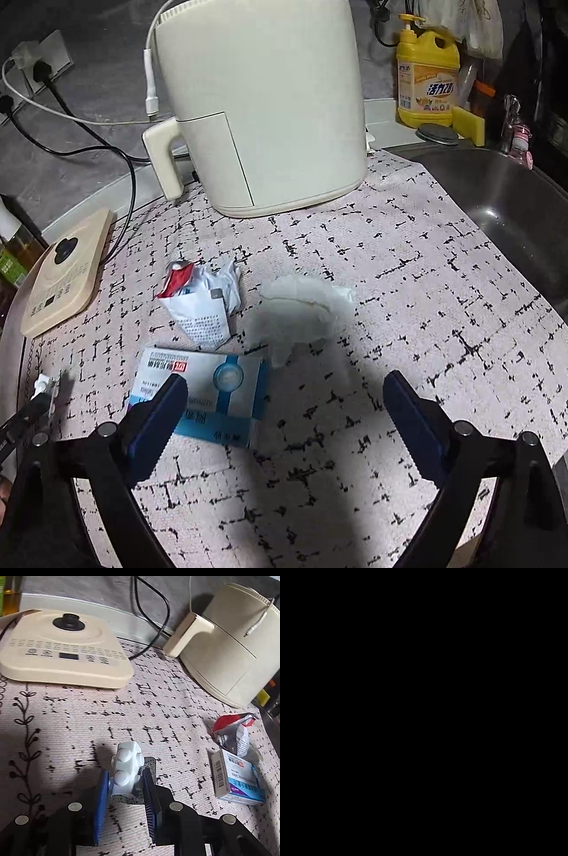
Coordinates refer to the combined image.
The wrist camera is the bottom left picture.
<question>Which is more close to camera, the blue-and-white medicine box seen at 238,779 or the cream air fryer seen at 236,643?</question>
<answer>The blue-and-white medicine box</answer>
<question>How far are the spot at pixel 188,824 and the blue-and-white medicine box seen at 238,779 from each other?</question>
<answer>170 millimeters</answer>
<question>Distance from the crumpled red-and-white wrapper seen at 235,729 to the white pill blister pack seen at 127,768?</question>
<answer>191 millimeters</answer>
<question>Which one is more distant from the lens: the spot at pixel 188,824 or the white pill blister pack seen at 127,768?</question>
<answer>The white pill blister pack seen at 127,768</answer>
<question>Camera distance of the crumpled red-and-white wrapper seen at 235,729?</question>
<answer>232 millimeters</answer>
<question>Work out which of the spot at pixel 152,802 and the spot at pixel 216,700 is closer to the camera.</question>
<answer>The spot at pixel 152,802</answer>
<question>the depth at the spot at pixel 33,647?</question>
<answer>174 millimeters</answer>
